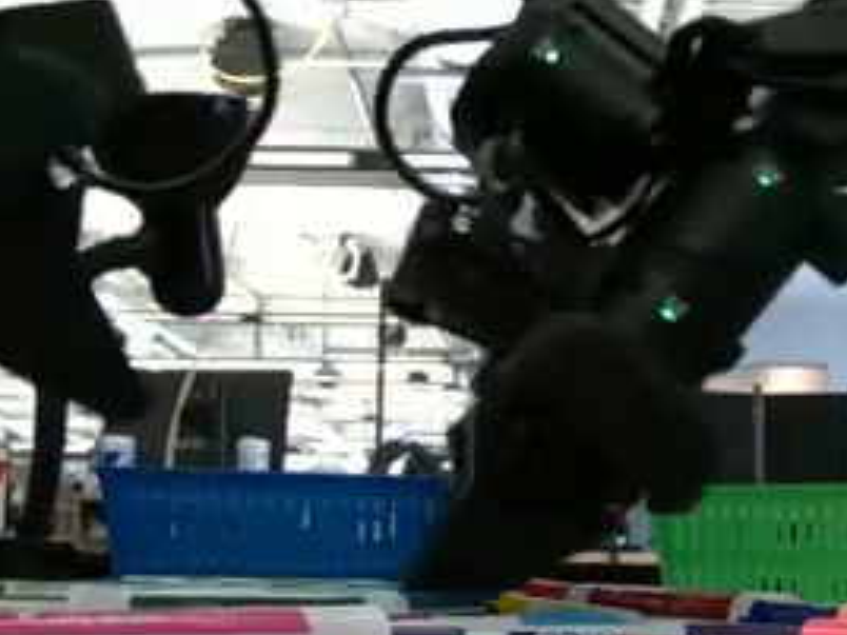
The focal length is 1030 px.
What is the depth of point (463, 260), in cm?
31.3
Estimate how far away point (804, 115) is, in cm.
35.5
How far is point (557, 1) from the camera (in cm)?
36.1
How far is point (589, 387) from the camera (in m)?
0.262
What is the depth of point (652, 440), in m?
0.264
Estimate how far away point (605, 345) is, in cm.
26.4
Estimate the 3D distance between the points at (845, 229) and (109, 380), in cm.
25.6
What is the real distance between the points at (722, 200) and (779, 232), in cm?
2.2
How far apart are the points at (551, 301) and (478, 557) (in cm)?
8.5
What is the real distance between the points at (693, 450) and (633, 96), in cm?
14.6
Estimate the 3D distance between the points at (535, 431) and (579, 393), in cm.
4.7
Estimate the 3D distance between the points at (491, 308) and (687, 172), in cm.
8.9
